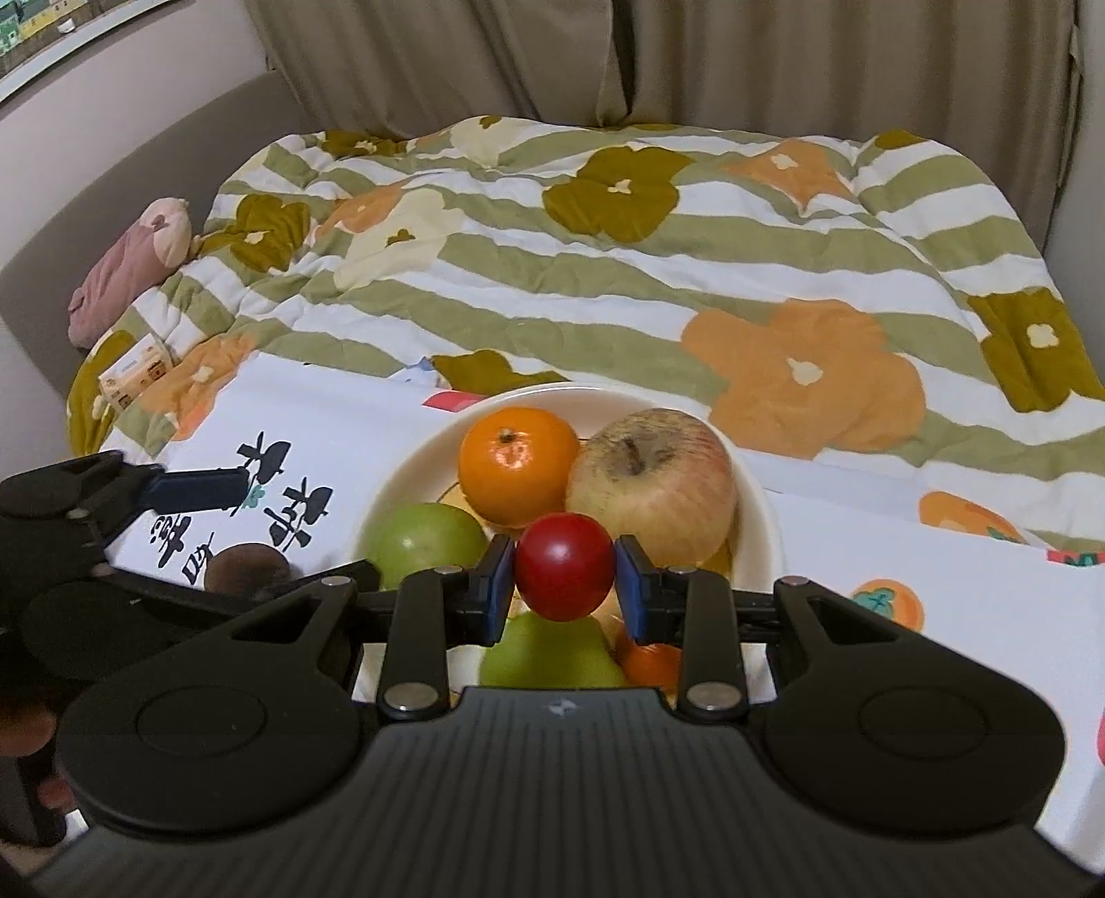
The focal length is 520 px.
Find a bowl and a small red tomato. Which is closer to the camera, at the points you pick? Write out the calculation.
Bowl: at (427, 475), depth ≈ 26.7 cm
Small red tomato: at (565, 553), depth ≈ 12.8 cm
Comparison: 12.8 < 26.7
Closer: small red tomato
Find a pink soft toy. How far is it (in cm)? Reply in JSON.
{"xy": [151, 251], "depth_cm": 78.3}
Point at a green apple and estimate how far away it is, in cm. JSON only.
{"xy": [539, 653], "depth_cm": 16.7}
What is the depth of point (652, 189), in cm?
73.6
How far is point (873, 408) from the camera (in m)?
0.458
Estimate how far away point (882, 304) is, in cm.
52.2
